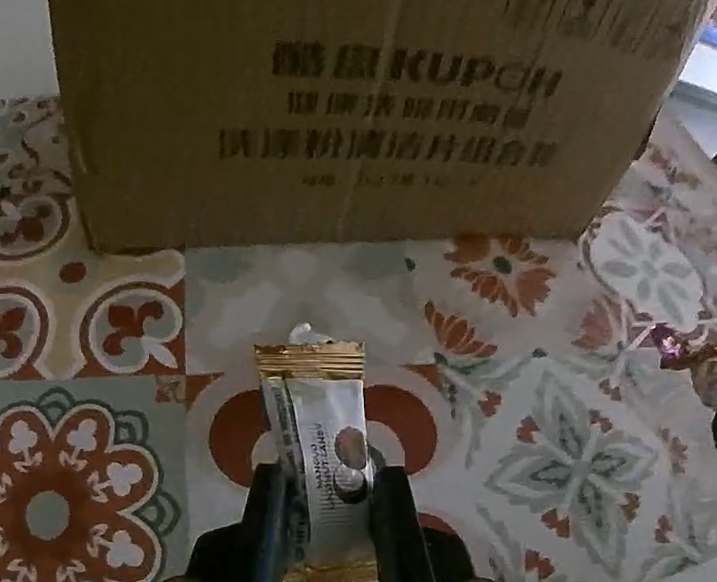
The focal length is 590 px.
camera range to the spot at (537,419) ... 0.21 m
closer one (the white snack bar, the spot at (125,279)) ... the white snack bar
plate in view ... no
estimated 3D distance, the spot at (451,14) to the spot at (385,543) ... 0.15 m
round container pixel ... round container not found
